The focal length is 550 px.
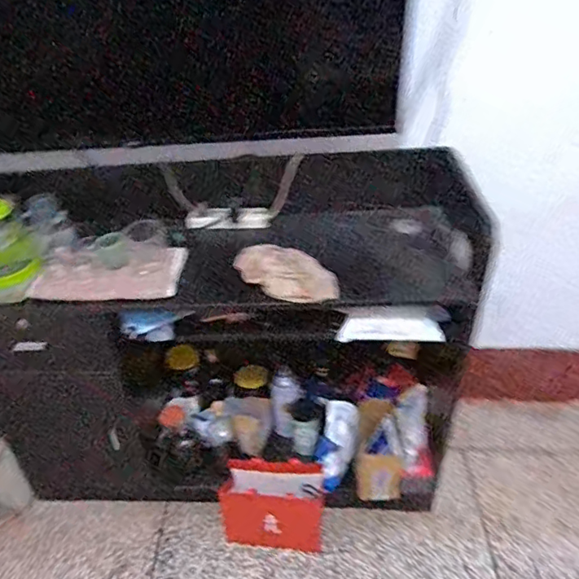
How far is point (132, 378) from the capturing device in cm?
163.0

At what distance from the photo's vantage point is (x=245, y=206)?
4.651ft

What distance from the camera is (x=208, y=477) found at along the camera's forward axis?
5.303ft

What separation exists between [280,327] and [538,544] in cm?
92.1

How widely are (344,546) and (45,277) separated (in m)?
1.072

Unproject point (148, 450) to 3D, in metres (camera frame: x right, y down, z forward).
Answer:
(-0.437, 0.500, 1.634)

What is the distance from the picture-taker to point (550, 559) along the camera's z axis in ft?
4.963

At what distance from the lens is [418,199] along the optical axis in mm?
1375

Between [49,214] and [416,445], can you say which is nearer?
[49,214]

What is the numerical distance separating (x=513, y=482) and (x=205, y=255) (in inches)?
45.25

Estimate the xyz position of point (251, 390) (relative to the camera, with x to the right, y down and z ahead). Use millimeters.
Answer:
(-122, 316, 1688)

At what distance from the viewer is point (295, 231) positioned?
1.438 metres

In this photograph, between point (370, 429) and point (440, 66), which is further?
point (370, 429)

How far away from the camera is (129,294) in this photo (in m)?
1.220

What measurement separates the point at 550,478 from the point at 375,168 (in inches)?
43.55

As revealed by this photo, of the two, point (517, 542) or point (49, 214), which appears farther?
point (517, 542)

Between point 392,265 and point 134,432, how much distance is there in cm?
91.4

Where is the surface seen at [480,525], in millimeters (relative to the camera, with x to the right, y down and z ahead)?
(536, 672, 1588)

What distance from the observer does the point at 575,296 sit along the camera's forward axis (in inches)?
77.34

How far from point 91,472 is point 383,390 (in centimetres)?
92.1

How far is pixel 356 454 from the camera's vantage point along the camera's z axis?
1.561 m
